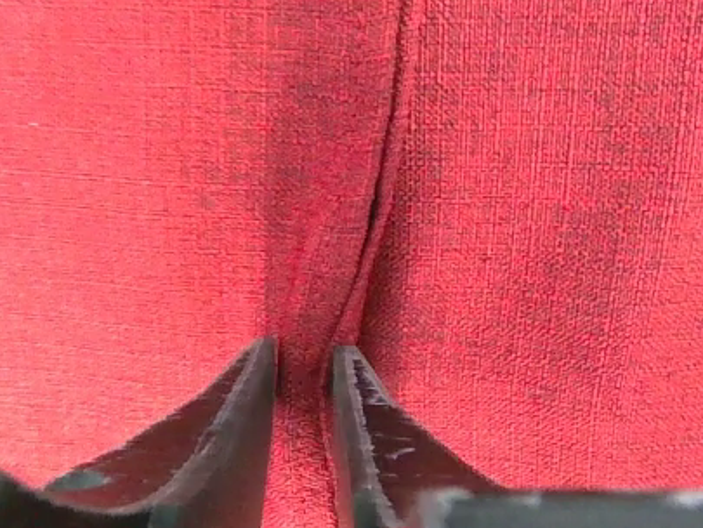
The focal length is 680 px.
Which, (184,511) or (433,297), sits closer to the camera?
(184,511)

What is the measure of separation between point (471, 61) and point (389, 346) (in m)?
0.06

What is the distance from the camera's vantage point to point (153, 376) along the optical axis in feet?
0.53

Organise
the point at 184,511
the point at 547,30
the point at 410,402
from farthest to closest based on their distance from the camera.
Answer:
the point at 410,402 → the point at 547,30 → the point at 184,511

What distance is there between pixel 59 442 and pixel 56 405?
0.01m

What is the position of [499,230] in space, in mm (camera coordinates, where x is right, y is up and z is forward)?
(30, 7, 140)

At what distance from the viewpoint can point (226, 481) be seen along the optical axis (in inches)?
3.43

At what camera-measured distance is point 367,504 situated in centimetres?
6.6

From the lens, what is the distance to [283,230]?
0.14 meters

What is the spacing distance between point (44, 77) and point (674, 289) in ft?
0.46

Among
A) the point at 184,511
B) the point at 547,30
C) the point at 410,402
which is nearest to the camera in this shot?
the point at 184,511

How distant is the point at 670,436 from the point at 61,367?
0.14 metres

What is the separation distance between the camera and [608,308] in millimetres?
143

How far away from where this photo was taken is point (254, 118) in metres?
0.14

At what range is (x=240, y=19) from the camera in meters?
0.13

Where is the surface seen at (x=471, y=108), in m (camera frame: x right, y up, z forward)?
(0.023, 0.030, 0.134)

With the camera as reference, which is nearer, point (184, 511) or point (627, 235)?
point (184, 511)

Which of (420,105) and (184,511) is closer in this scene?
(184,511)

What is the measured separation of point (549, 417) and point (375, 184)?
2.58 inches

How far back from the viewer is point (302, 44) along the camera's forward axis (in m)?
0.13

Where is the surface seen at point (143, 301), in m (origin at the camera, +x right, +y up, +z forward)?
(-0.048, -0.009, 0.154)

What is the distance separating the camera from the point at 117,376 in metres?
0.16

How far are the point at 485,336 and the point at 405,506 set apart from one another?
0.09m
